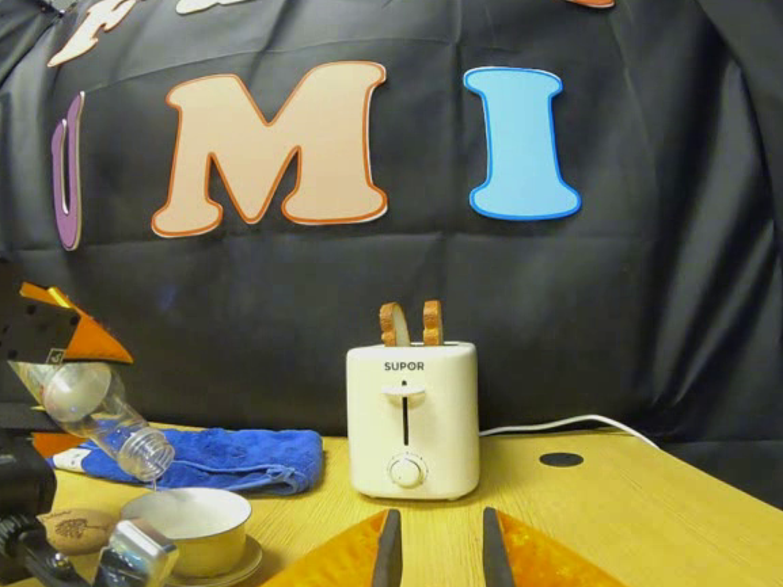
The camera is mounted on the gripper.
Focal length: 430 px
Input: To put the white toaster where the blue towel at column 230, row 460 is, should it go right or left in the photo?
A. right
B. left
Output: B
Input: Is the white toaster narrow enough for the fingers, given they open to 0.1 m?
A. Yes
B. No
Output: B
